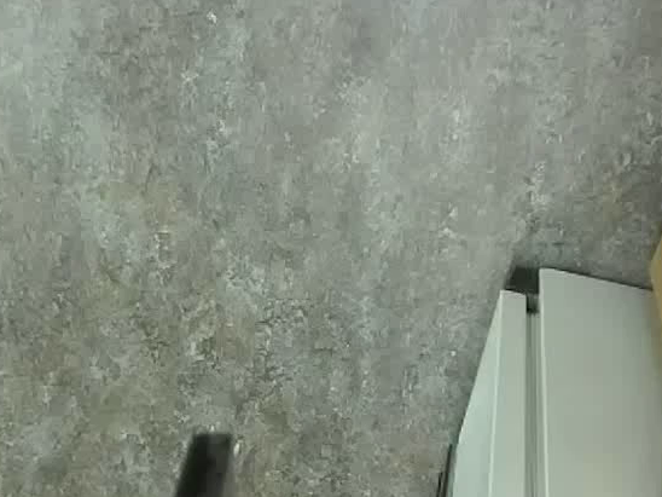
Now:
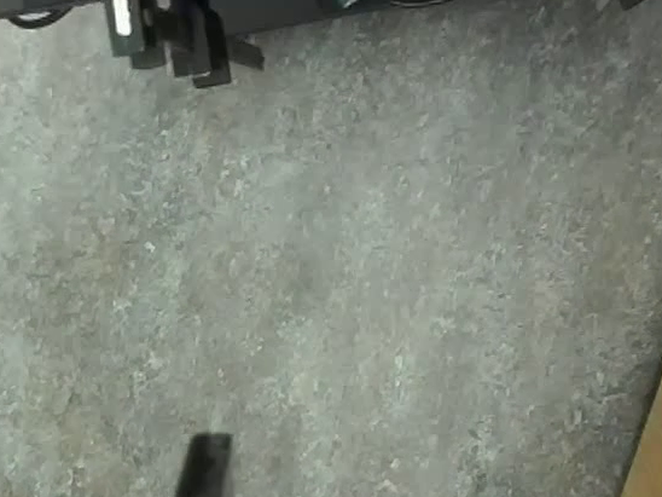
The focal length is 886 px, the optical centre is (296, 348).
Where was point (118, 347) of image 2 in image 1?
[190, 118]
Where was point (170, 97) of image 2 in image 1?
out of view
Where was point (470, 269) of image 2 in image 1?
[525, 18]
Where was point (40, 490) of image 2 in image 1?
[131, 255]
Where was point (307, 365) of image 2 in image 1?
[369, 124]
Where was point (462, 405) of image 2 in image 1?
[516, 154]
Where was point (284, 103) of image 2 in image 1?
out of view
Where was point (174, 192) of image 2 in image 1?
out of view
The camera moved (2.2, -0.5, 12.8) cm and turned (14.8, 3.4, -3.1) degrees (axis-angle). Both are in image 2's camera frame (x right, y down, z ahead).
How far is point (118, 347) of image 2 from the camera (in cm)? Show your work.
Match in image 1: (190, 118)
Lens distortion: small
With the camera's turn undone = (190, 118) rotated by (-14.8, -3.4, 3.1) degrees = (147, 344)
Parallax in x = 147 - 118 = 29 px
Pixels from centre = 147 - 296 = -149 px
Depth = (focal length * move right - pixels from centre * move ahead) / parallax = (886 * 2.2 - (-149) * 12.8) / 29 = (1949.2 - (-1907.2)) / 29 = 3856.4 / 29 = 133.0 cm
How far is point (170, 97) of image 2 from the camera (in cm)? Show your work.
Match in image 1: out of view, so can't triangulate
Depth ~ 124.2 cm
